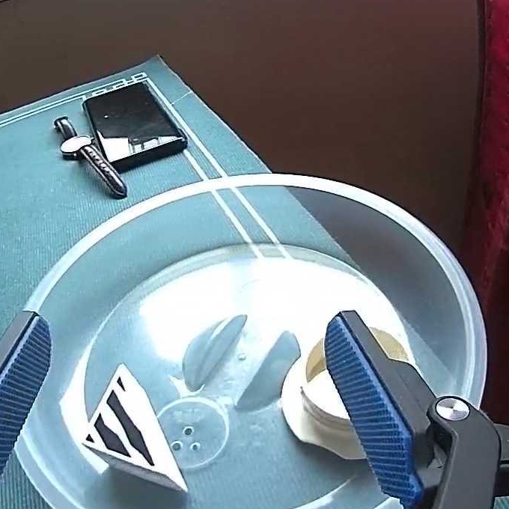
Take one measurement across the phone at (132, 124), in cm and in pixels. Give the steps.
True size ≈ 7.4 cm
Edges: (95, 137), (168, 113)
Size in the image = √((168 − 95)² + (137 − 113)²) = 77 px
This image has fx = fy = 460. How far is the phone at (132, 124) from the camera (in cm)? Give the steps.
Distance = focal length × true size / size in the image = 460 × 7.4 / 77 = 44.2 cm
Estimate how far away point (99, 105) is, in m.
0.490
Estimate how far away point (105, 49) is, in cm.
75.6
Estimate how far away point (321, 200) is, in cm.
27.6
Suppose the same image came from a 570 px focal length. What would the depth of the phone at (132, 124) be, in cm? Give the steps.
Distance = focal length × true size / size in the image = 570 × 7.4 / 77 = 54.8 cm
